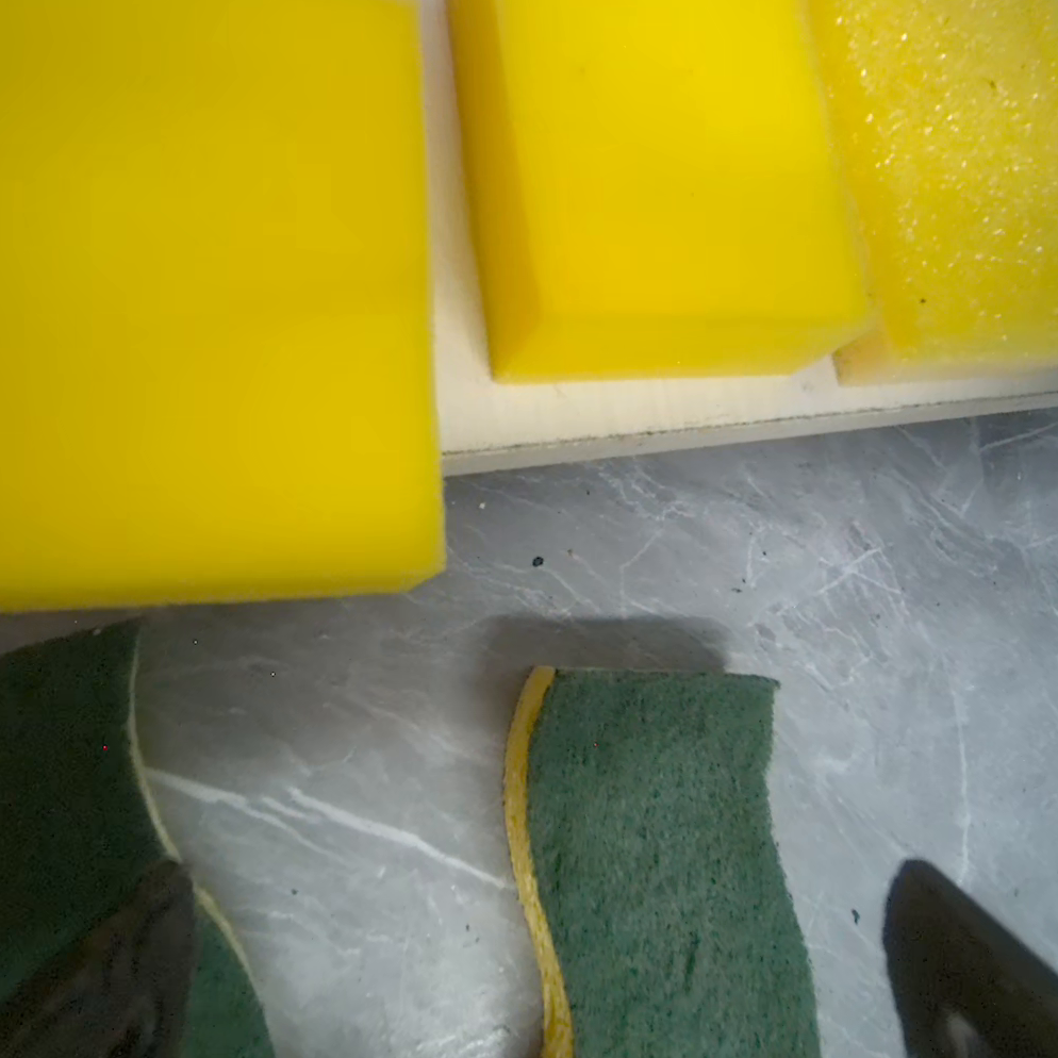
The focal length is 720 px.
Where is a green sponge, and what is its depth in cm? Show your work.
Pixel: (679, 1004)
Opposite edges: (528, 919), (790, 899)
Apparent size = √((790 − 528)² + (919 − 899)²) = 263 px
Actual size ≈ 6.7 cm
Depth = focal length × actual size ÷ apparent size = 720 × 6.7 ÷ 263 = 18.3 cm
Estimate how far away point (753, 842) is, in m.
0.182
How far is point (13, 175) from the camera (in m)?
0.086
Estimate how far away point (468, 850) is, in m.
0.181
